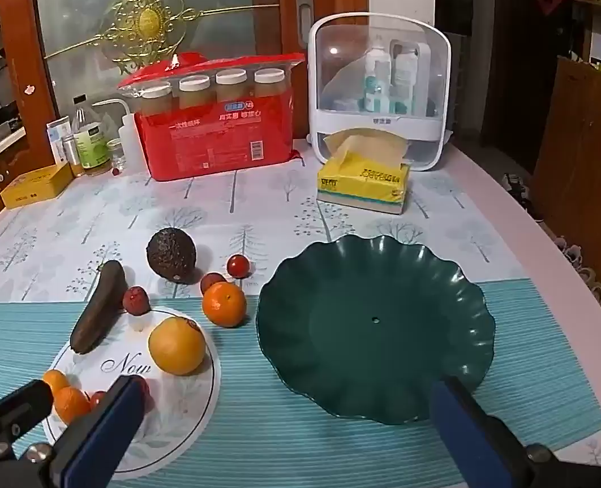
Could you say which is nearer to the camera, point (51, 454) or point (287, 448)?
point (51, 454)

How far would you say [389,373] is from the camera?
0.290m

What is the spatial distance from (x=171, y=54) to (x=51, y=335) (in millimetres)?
646

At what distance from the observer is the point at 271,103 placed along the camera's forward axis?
58.2cm

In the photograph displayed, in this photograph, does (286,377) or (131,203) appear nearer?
(286,377)

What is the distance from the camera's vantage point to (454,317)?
13.06 inches

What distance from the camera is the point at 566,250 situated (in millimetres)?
1452

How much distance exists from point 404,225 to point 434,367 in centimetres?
24.4

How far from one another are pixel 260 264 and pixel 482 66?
125.00 inches

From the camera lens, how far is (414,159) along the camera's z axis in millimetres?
634

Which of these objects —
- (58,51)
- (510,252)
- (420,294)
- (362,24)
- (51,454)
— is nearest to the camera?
(51,454)

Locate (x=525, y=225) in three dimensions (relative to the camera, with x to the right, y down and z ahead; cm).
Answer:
(37.9, -3.9, 49.4)

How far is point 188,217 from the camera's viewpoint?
520 mm

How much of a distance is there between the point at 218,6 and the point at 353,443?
2.731ft

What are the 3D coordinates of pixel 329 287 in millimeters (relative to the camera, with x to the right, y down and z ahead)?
(32, 48, 382)

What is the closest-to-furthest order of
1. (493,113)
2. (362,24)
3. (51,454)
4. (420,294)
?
(51,454), (420,294), (362,24), (493,113)

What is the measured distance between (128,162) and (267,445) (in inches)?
25.97

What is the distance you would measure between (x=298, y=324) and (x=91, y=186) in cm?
59.4

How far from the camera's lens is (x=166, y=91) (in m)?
0.526

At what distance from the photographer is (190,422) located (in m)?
0.258

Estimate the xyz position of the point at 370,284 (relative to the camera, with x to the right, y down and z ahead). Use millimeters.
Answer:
(80, 45, 383)

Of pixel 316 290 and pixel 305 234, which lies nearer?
pixel 316 290

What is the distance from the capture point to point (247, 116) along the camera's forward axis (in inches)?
22.98
